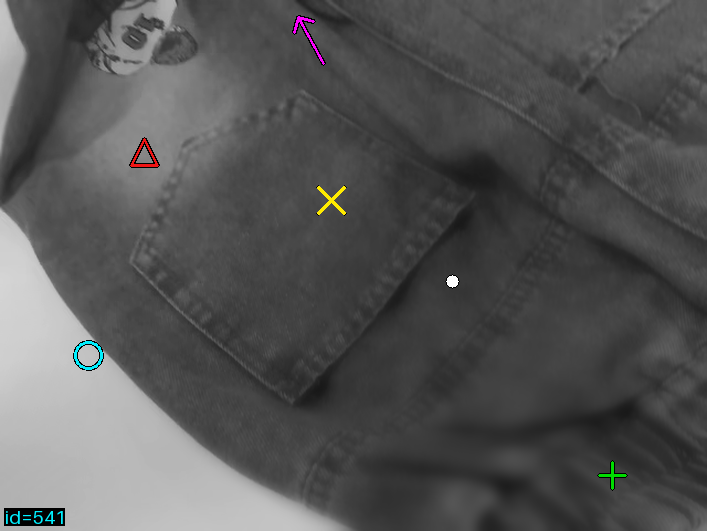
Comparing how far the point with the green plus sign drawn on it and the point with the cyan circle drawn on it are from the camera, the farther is the point with the cyan circle drawn on it.
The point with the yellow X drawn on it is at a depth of 30 cm.
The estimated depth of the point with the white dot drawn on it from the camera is 27 cm.
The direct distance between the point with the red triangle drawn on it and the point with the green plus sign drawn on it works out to 26 cm.
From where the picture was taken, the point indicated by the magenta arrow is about 35 cm away.
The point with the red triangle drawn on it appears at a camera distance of 35 cm.
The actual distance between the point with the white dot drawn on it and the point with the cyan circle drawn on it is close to 16 cm.
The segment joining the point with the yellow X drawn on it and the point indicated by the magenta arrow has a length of 11 cm.
